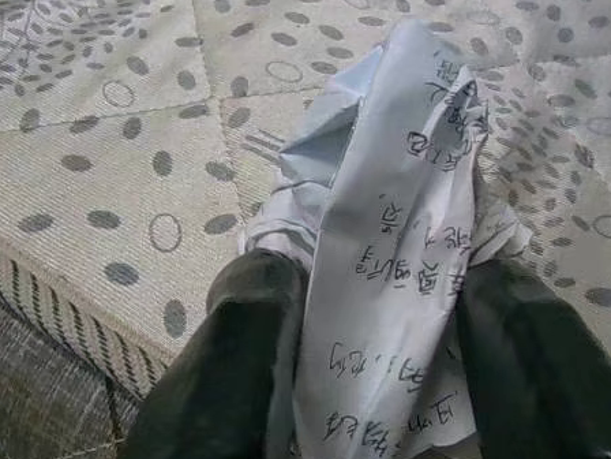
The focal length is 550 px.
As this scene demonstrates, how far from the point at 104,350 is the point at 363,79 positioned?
0.227ft

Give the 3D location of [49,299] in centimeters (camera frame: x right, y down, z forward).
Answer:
(-4.9, 1.4, 10.9)

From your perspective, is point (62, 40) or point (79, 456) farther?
point (62, 40)

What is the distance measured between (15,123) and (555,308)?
0.128 metres

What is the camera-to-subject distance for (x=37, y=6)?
6.74 inches

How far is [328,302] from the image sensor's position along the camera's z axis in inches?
3.55

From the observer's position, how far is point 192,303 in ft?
0.346

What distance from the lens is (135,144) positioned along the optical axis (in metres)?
0.135

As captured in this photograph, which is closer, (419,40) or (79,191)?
(419,40)

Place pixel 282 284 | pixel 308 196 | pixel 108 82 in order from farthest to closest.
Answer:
1. pixel 108 82
2. pixel 308 196
3. pixel 282 284

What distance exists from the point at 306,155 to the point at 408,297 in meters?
0.037

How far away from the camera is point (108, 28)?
167 millimetres

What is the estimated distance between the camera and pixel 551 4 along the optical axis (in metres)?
0.186

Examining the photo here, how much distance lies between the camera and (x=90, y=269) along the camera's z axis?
0.111 metres

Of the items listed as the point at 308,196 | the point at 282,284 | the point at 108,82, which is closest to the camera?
the point at 282,284

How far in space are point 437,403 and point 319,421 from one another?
2.1 centimetres

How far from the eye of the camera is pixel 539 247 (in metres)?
0.120

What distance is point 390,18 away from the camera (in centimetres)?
17.7

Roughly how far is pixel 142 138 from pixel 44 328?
0.051 metres

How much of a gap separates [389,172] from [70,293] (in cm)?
6.5

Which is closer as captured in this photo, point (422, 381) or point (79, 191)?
point (422, 381)

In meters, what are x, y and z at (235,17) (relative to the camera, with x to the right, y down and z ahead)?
(-0.021, -0.064, 0.172)

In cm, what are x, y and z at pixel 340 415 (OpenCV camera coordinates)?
(0.5, 2.9, 8.6)
